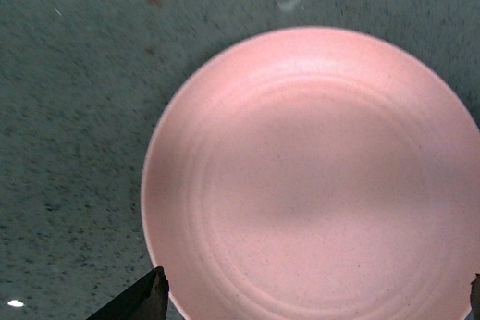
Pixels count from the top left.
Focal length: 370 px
**Question:** Horizontally speaking, is the pink plate seen at (321,215) right of the tool tip? Reply YES or NO.
**Answer:** YES

**Question:** Ignoring left-right and up-down, how far ahead of the fingers along the gripper's axis is the pink plate seen at (321,215) (meters)? Use a full sentence.
**Answer:** For the fingertips to be even with the pink plate seen at (321,215), the arm must advance 0.127 m.

